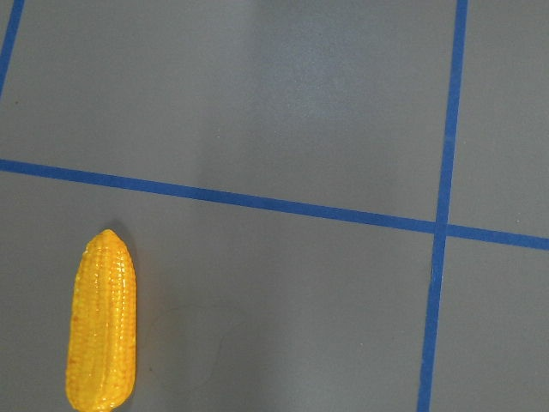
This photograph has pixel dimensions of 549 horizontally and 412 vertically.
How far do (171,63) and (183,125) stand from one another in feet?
0.19

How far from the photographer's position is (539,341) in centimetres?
32.6

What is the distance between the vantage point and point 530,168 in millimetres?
340

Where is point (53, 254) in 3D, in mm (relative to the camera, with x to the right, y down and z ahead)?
(-187, 42, 334)

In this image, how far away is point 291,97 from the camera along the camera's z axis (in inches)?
13.66

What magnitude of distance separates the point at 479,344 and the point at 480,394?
0.04 meters

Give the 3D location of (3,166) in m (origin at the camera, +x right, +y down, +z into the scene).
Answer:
(-0.234, -0.033, 0.341)

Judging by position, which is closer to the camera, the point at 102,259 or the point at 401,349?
the point at 102,259

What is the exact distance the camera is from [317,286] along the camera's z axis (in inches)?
13.04

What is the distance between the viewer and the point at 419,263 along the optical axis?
333 mm

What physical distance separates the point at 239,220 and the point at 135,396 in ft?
0.55

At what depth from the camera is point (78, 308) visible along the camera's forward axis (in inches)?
11.59

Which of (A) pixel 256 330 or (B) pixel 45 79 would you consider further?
(B) pixel 45 79

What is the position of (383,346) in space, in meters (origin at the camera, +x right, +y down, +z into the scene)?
(0.089, 0.117, 0.326)

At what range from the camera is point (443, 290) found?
0.33 meters

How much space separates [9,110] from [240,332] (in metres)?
0.28

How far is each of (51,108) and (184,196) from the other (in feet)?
0.47

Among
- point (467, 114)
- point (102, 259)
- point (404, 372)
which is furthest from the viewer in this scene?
point (467, 114)

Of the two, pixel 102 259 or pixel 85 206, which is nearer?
pixel 102 259

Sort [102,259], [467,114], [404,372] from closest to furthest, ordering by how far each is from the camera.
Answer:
[102,259], [404,372], [467,114]

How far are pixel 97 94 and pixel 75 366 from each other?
22.4 cm

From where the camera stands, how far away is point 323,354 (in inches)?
12.83

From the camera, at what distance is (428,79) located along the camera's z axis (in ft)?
1.14
